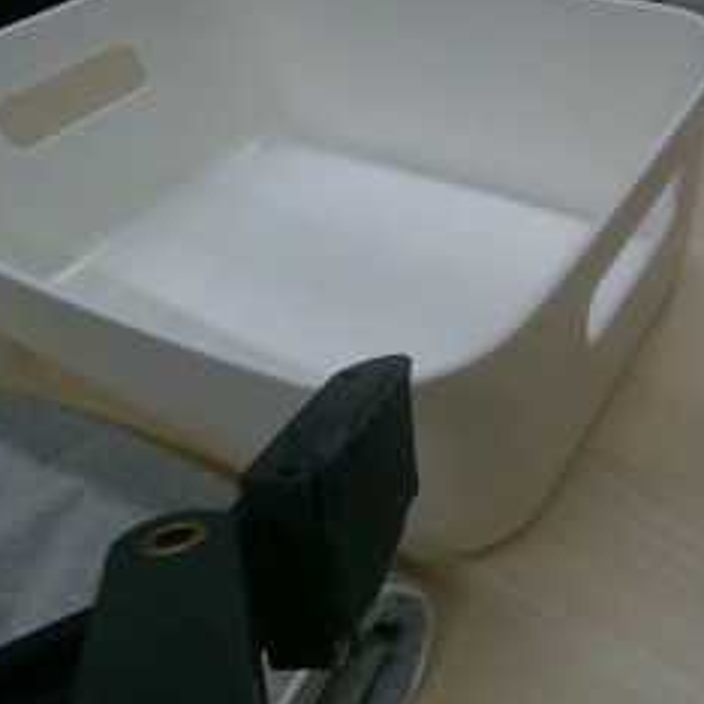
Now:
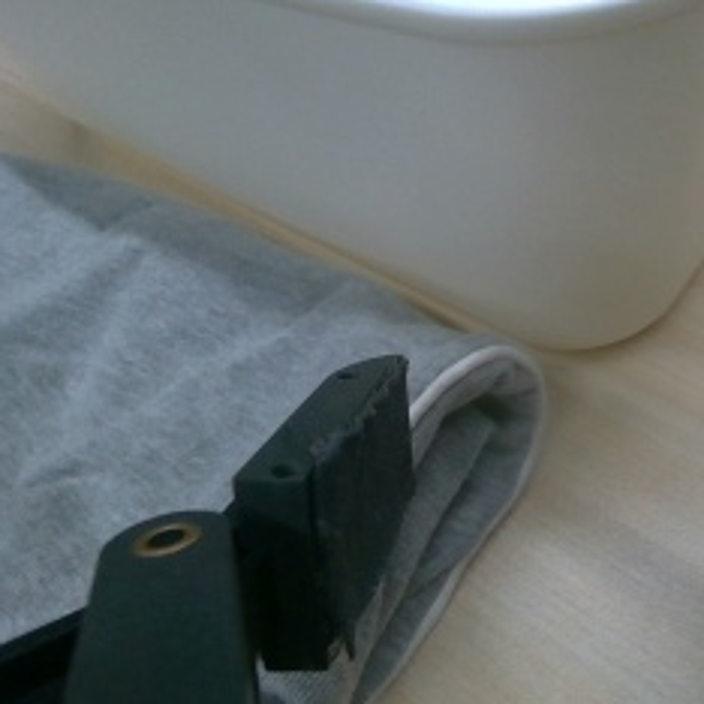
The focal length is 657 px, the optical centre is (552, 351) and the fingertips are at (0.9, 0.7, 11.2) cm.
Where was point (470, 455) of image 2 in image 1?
[367, 673]
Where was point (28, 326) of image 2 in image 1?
out of view
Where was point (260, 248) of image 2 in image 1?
[188, 482]
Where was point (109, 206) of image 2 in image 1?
[51, 440]
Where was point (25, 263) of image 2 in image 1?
out of view
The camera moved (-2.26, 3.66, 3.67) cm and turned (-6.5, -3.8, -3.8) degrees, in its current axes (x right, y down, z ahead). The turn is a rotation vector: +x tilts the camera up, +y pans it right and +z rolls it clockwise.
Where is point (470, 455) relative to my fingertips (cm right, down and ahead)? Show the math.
Match in image 1: (367, 673)
Lens distortion: small
Without the rotation = (367, 673) rotated by (6.5, 3.8, 3.8) degrees = (403, 570)
Parallax in y = 570 - 455 = 115 px
Pixels from centre = 570 - 351 = 219 px
Depth = (focal length * move down - pixels from centre * move ahead) / parallax = (657 * 3.66 - 219 * 3.67) / 115 = (2404.62 - 803.73) / 115 = 1600.89 / 115 = 13.9 cm
Right of the camera = (x - centre x) * depth / focal length = (470 - 552) * 13.9 / 657 = -1.7 cm
Down from the camera = (y - centre y) * depth / focal length = (455 - 351) * 13.9 / 657 = 2.2 cm
From the fingertips = (right, down, depth) - fingertips = (-1.7, 2.2, 13.9) - (0.9, 0.7, 11.2) = (-2.6, 1.5, 2.7) cm
Would closing now pinch that exact spot? no
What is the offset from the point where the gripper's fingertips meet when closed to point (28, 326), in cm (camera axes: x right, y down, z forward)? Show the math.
Match in image 1: out of view, so can't triangulate
Depth by eye ~ 17.0 cm
Right of the camera ~ -13.7 cm
Down from the camera ~ -0.7 cm
From the fingertips = (right, down, depth) - fingertips = (-13.7, -0.7, 17.0) - (0.9, 0.7, 11.2) = (-14.6, -1.4, 5.8) cm
Would closing now pinch that exact spot? no
